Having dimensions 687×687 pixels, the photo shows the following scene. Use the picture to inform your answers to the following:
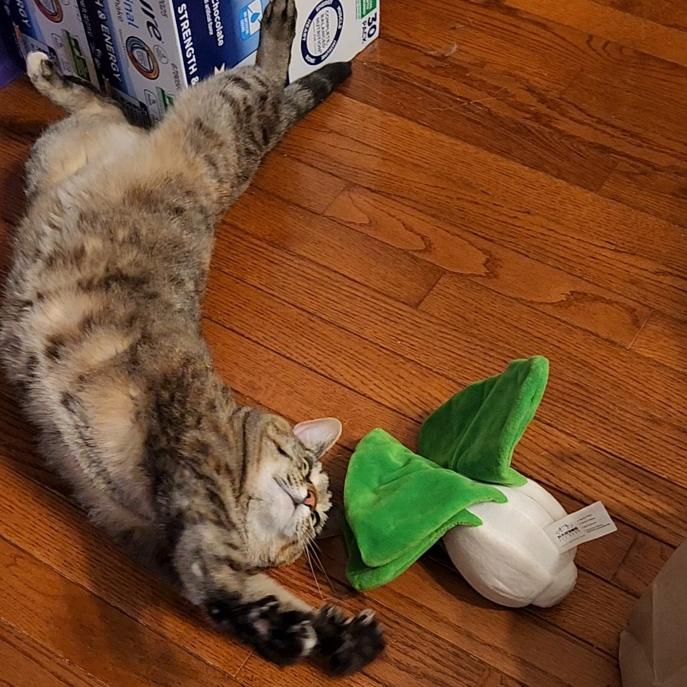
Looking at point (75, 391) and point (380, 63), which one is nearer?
point (75, 391)

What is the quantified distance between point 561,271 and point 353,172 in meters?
0.48

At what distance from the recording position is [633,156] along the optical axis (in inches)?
68.4

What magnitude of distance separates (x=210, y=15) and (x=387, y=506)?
39.4 inches

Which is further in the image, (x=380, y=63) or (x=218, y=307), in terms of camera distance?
(x=380, y=63)

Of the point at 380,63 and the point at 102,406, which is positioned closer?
the point at 102,406

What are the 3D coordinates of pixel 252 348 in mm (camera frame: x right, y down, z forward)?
(-166, 9, 1494)

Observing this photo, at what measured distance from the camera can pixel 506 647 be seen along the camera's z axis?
1193mm

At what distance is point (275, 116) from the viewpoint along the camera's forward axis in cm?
165

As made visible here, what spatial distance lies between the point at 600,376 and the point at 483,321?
0.23 m

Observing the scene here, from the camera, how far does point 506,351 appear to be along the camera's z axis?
4.86 feet

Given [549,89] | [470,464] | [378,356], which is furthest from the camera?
[549,89]

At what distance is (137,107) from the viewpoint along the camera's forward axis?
1772mm

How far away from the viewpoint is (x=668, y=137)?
5.80 feet

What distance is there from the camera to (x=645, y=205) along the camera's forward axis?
1.67 m

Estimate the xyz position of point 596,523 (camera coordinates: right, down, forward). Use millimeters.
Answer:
(355, 253, 1146)

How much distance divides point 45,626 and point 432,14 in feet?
5.31

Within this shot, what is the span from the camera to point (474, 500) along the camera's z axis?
1.13 meters

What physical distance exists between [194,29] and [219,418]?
80 cm

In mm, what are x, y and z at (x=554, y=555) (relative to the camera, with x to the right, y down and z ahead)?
(297, 298, 1148)

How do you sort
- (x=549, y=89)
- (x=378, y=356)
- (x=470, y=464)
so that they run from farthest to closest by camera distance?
(x=549, y=89) > (x=378, y=356) > (x=470, y=464)

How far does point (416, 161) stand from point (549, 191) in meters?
0.29

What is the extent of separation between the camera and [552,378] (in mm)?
1447
